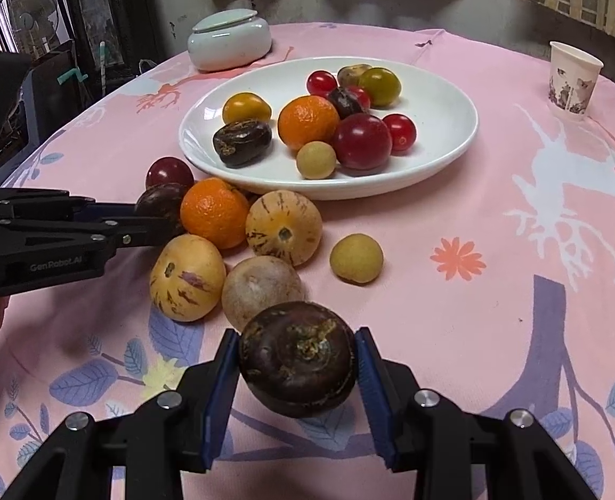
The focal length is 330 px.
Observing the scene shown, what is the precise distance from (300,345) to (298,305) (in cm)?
1.7

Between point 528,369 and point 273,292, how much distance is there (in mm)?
134

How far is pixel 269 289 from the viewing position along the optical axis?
5.78 inches

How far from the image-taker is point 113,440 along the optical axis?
0.061 m

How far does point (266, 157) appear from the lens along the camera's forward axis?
251mm

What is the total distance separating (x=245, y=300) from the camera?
146 millimetres

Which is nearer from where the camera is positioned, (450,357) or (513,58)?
(450,357)

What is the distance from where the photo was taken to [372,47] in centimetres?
42.5

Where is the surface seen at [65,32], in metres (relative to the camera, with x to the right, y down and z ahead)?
(-1.359, -1.247, 1.154)

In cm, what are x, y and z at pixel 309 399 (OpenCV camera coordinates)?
(0.1, 4.7, 9.6)

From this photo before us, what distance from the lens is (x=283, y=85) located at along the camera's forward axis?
33.6 centimetres

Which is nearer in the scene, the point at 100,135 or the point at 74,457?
the point at 74,457

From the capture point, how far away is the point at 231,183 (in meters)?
0.193

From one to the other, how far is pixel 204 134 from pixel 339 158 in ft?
0.454

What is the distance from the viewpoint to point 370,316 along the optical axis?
6.40 inches

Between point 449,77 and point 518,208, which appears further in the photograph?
point 449,77

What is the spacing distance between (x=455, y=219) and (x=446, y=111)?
5.08 inches
